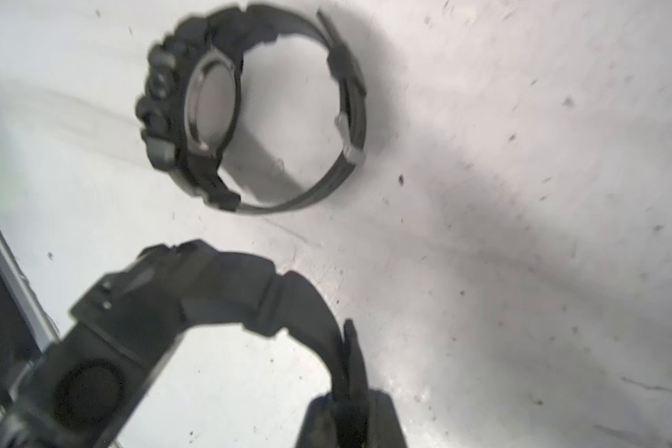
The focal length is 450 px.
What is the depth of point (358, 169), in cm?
16.9
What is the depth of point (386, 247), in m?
0.165
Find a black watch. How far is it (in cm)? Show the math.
Pixel: (189, 104)
Edge pixels: (143, 127), (365, 92)
Size in the image = √((365 - 143)² + (127 - 92)²) = 225 px
True size ≈ 8.4 cm
Distance from the camera = focal length × true size / size in the image = 450 × 8.4 / 225 = 16.8 cm
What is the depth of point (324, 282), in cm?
17.2
